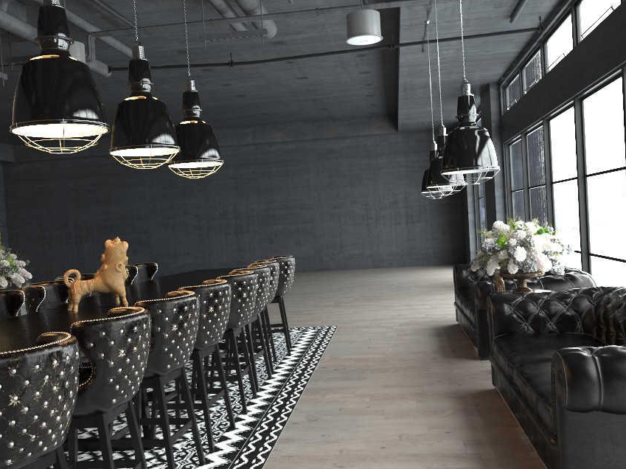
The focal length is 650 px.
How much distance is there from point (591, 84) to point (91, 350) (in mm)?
5677

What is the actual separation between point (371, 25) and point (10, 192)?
16.9 metres

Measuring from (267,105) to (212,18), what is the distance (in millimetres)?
6841

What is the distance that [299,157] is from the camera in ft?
62.5

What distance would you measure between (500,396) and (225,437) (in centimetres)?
218

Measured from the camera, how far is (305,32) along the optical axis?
393 inches

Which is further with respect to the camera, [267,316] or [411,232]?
[411,232]

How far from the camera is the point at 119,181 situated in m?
19.7

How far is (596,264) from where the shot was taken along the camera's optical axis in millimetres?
7061

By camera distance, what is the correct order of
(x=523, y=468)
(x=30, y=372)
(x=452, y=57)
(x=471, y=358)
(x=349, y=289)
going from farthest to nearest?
(x=349, y=289)
(x=452, y=57)
(x=471, y=358)
(x=523, y=468)
(x=30, y=372)

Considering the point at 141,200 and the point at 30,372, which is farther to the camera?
the point at 141,200

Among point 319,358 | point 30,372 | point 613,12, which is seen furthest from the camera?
point 319,358

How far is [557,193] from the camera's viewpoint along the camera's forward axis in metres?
8.64

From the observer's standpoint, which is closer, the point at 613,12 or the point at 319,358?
the point at 613,12

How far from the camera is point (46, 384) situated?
7.53 feet

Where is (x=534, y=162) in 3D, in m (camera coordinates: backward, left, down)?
(-9.88, -3.35, -1.09)

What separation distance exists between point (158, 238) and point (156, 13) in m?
11.7

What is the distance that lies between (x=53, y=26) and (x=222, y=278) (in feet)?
6.87

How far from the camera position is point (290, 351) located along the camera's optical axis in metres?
7.45

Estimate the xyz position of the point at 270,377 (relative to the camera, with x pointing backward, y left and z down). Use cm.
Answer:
(-617, 40, 136)

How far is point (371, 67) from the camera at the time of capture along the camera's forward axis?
12.6 meters

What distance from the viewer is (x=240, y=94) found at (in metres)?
14.4

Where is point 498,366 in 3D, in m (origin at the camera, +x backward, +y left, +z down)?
(-4.89, -1.39, 0.99)
